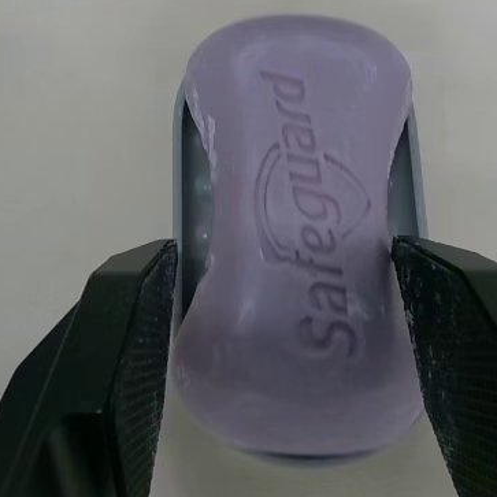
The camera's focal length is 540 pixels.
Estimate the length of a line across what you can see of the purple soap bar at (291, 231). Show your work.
Actual span ≈ 8.4 cm
Endpoints: (285, 16), (299, 454)
Span in pixels = √((299 − 285)² + (454 − 16)²) = 438 px
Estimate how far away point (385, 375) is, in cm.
9.1
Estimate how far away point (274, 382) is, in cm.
8.9
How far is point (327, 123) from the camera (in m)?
0.10
